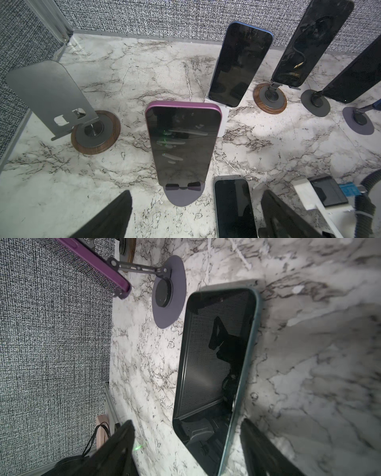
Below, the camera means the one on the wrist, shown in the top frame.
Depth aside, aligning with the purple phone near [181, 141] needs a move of 14 mm to the left and 5 mm up.
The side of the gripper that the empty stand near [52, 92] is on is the left.
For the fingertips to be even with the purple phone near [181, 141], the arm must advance 58 mm.
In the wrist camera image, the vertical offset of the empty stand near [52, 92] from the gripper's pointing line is 35 mm up.
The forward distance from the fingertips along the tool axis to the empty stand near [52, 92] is 139 mm.
